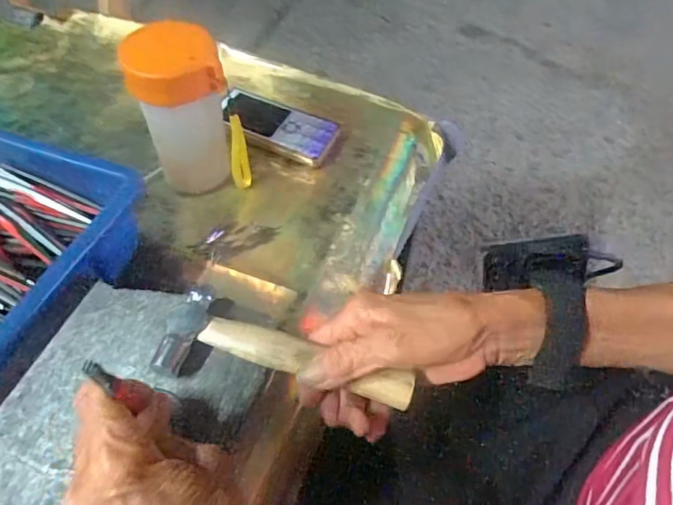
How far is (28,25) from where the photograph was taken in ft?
2.016

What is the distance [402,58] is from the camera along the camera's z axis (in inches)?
62.02

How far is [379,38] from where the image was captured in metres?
1.574

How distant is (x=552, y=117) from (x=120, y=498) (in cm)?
155.9

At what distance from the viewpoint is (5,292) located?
1.181ft

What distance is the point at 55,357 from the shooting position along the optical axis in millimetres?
326

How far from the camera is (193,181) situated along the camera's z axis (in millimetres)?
477

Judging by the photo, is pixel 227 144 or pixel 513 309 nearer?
pixel 513 309

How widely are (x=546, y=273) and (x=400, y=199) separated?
0.813 meters

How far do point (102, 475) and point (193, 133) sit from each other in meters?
0.306

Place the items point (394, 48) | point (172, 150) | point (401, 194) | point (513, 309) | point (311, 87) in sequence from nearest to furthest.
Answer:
point (513, 309)
point (172, 150)
point (401, 194)
point (311, 87)
point (394, 48)

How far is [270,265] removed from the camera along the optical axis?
446 mm

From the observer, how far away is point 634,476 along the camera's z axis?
287mm

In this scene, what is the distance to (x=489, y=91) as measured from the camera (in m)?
1.581

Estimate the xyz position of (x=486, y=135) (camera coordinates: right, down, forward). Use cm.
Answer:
(39.7, -31.1, 143.9)

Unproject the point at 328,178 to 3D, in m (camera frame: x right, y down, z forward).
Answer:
(-0.008, -0.068, 0.504)

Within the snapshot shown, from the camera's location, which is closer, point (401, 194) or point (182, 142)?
point (182, 142)

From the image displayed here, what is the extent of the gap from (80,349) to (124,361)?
0.095 feet

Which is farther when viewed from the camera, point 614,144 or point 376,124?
point 614,144

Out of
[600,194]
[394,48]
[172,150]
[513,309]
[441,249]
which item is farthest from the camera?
[394,48]

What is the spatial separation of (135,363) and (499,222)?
3.496 feet

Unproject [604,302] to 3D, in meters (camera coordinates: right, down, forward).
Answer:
(0.152, 0.028, 0.309)

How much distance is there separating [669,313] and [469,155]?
42.39 inches
